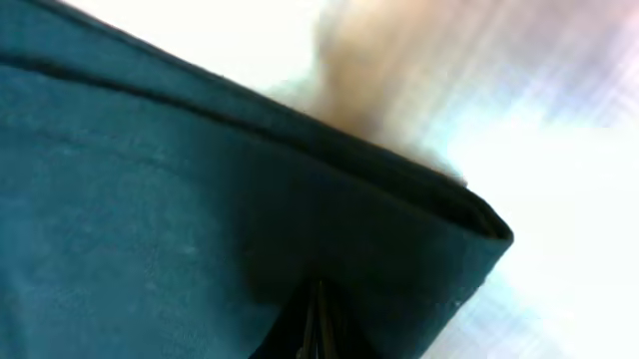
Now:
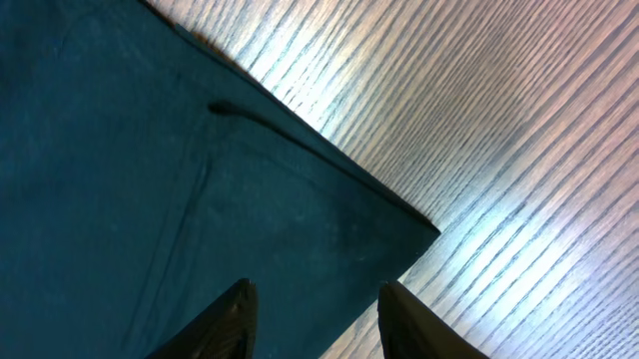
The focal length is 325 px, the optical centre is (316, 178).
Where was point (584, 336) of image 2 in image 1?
out of view
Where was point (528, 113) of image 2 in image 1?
out of view
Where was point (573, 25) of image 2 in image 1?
out of view
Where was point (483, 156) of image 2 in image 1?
out of view
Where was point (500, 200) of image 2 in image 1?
out of view
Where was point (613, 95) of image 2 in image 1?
out of view
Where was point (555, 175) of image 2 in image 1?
out of view
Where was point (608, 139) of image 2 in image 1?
out of view
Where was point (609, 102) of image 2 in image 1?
out of view
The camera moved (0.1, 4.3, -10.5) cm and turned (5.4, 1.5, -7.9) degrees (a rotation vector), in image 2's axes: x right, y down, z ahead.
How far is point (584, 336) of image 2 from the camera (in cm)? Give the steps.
In image 1: out of view, so can't triangulate
Depth ~ 19.8 cm
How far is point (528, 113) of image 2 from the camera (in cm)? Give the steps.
In image 1: out of view, so can't triangulate
Depth ~ 17.4 cm
